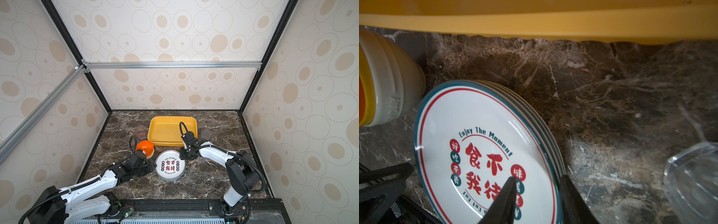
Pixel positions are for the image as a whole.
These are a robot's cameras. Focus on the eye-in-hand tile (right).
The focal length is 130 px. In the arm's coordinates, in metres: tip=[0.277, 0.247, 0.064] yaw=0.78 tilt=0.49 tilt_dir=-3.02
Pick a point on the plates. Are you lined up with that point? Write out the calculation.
Plates: at (475, 126)
Spot straight below the gripper: (542, 172)
Error right in the image ≈ -0.081 m
Error up in the image ≈ 0.026 m
Image right, in the arm's axes = (cos(yaw), sin(yaw)) = (cos(0.78), sin(0.78)) = (0.711, 0.703)
Image up, in the arm's axes = (-sin(yaw), cos(yaw)) = (-0.703, 0.711)
Move = error right * image right + error up * image up = -0.081 * (0.711, 0.703) + 0.026 * (-0.703, 0.711) = (-0.076, -0.038) m
Goal = tip + move = (0.277, 0.247) + (-0.076, -0.038) = (0.201, 0.209) m
Length of the move = sqrt((-0.076)^2 + (-0.038)^2) = 0.085 m
Lined up (within 0.02 m)? 0.085 >= 0.02, so no
